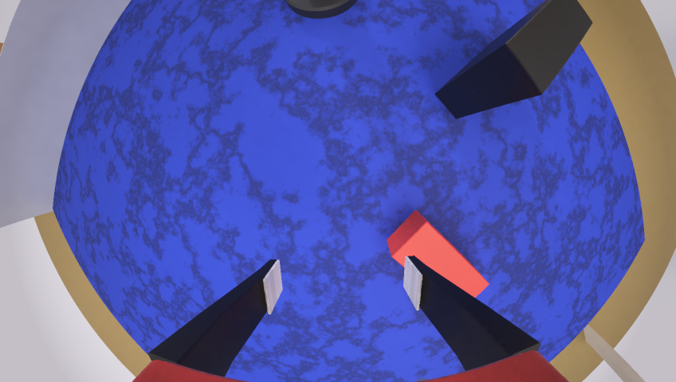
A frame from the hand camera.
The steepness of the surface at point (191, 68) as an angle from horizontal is 0°.
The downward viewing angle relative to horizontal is 79°.
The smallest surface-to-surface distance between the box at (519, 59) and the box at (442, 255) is 4.2 inches.
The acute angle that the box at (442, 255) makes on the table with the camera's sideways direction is 41°.
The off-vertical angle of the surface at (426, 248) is 90°.
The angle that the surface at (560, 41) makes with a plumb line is 90°.
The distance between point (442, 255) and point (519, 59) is 6.9 inches.
